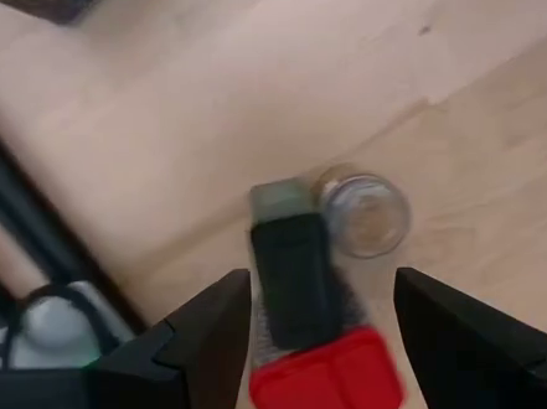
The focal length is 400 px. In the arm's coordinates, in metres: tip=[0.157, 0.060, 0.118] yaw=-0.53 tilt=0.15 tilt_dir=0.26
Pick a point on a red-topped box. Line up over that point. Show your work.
Red-topped box: at (329, 381)
Where the gripper would land: (294, 241)
Offset right in the picture ≈ 0.015 m
Offset up in the picture ≈ -0.064 m
Picture right, in the arm's axes = (cos(yaw), sin(yaw)) = (cos(-0.53), sin(-0.53)) = (0.863, -0.506)
Picture up, in the arm's axes = (-sin(yaw), cos(yaw)) = (0.506, 0.863)
Move = offset right · picture right + offset up · picture up = 0.015 · (0.863, -0.506) + (-0.064) · (0.506, 0.863) = (-0.019, -0.063) m
Goal = tip + move = (0.157, 0.060) + (-0.019, -0.063) = (0.138, -0.003) m
Distance to move = √((-0.019)² + (-0.063)²) = 0.066 m
Lined up already (within 0.02 m)? 0.066 ≥ 0.02, so no
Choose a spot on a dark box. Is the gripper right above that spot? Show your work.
Dark box: at (297, 278)
Where the gripper would land: (294, 241)
Offset right in the picture ≈ 0.001 m
Offset up in the picture ≈ -0.016 m
Picture right, in the arm's axes = (cos(yaw), sin(yaw)) = (cos(-0.53), sin(-0.53)) = (0.863, -0.506)
Picture up, in the arm's axes = (-sin(yaw), cos(yaw)) = (0.506, 0.863)
Move = offset right · picture right + offset up · picture up = 0.001 · (0.863, -0.506) + (-0.016) · (0.506, 0.863) = (-0.007, -0.014) m
Goal = tip + move = (0.157, 0.060) + (-0.007, -0.014) = (0.150, 0.046) m
Distance to move = √((-0.007)² + (-0.014)²) = 0.016 m
Lined up (within 0.02 m)? 0.016 < 0.02, so yes
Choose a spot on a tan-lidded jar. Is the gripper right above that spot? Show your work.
Tan-lidded jar: at (364, 216)
Where the gripper would land: (294, 241)
Offset right in the picture ≈ 0.035 m
Offset up in the picture ≈ 0.003 m
Picture right, in the arm's axes = (cos(yaw), sin(yaw)) = (cos(-0.53), sin(-0.53)) = (0.863, -0.506)
Picture up, in the arm's axes = (-sin(yaw), cos(yaw)) = (0.506, 0.863)
Move = offset right · picture right + offset up · picture up = 0.035 · (0.863, -0.506) + 0.003 · (0.506, 0.863) = (0.032, -0.015) m
Goal = tip + move = (0.157, 0.060) + (0.032, -0.015) = (0.189, 0.045) m
Distance to move = √(0.032² + (-0.015)²) = 0.035 m
Lined up (within 0.02 m)? 0.035 ≥ 0.02, so no
